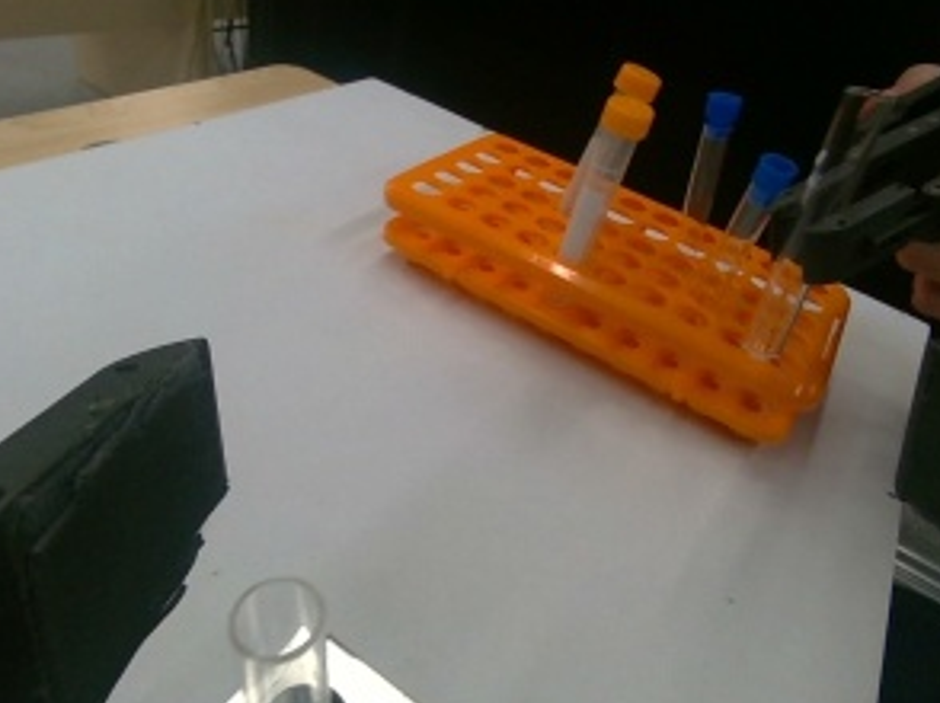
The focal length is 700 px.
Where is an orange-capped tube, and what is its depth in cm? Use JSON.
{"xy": [628, 116], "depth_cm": 29.5}
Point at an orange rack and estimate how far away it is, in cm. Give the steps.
Pixel: (644, 308)
Opposite edges: (394, 178), (826, 378)
Apparent size = √((826 - 394)² + (378 - 178)²) = 476 px
True size ≈ 24.0 cm
Distance from the camera = focal length × true size / apparent size = 700 × 24.0 / 476 = 35.3 cm
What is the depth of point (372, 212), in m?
0.443
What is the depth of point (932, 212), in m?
0.228
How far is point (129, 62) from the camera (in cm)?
185.5
